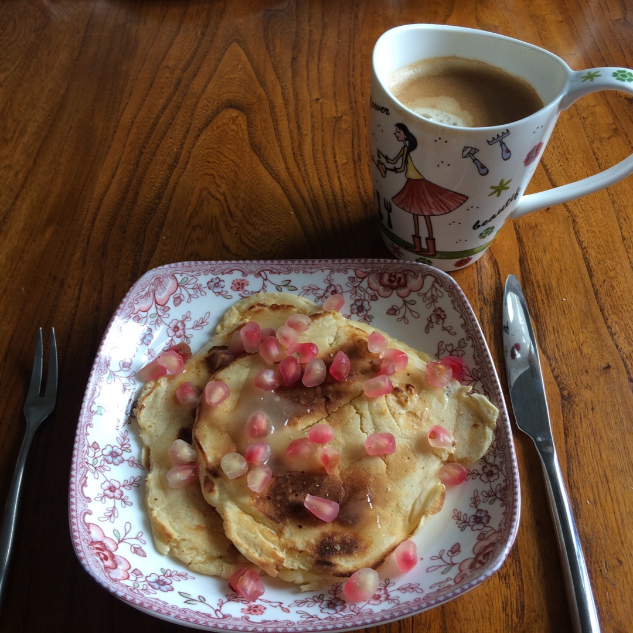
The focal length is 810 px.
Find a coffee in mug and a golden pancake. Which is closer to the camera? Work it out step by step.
Coffee in mug: at (464, 92), depth ≈ 40.8 cm
Golden pancake: at (357, 473), depth ≈ 35.8 cm
Depths: 35.8 < 40.8
Answer: golden pancake
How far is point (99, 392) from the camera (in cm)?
38.5
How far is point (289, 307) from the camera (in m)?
0.414
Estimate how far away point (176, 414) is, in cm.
38.7
